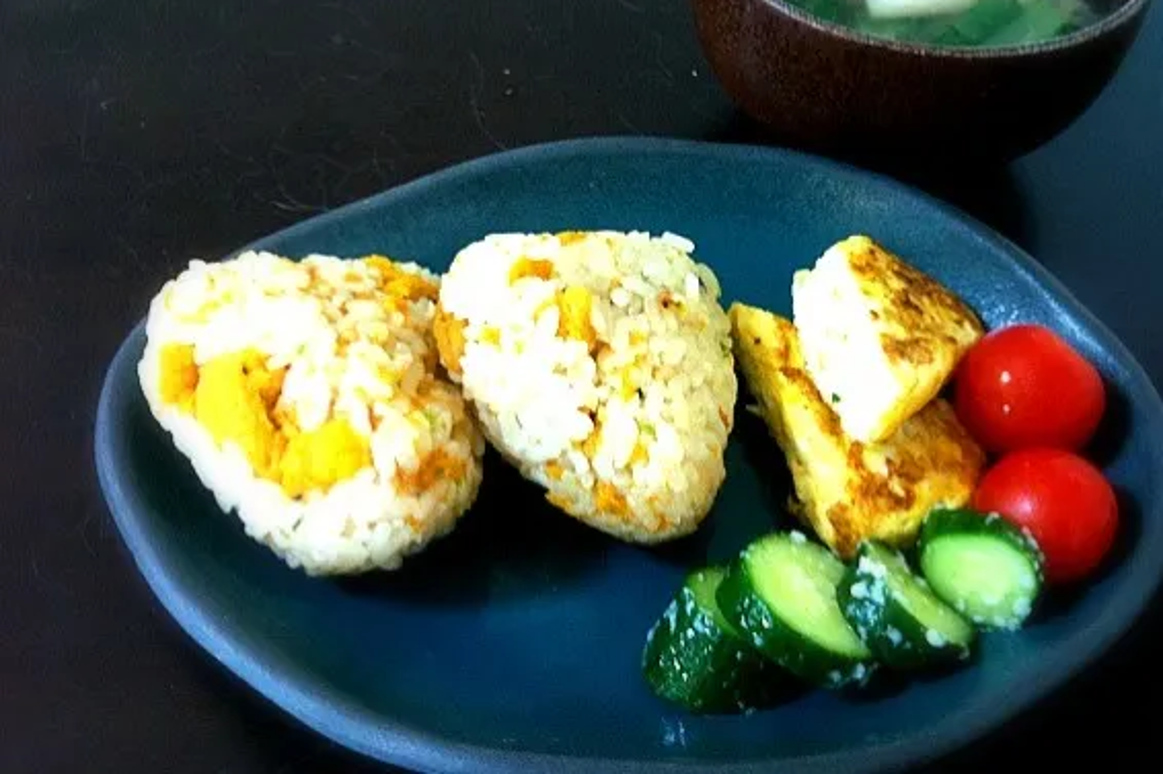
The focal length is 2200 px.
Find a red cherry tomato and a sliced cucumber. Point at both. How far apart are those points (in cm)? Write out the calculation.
Red cherry tomato: pixel (1028, 391), depth ≈ 42.2 cm
Sliced cucumber: pixel (796, 610), depth ≈ 39.0 cm
Difference in the image plane ≈ 6.0 cm
Depth difference = 42.2 - 39.0 = 3.2 cm
Total distance = √(difference in the image plane² + depth difference²) = √(6.0² + 3.2²) = 6.8 cm
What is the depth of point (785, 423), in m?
0.430
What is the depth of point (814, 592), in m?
0.396
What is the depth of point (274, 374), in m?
0.400
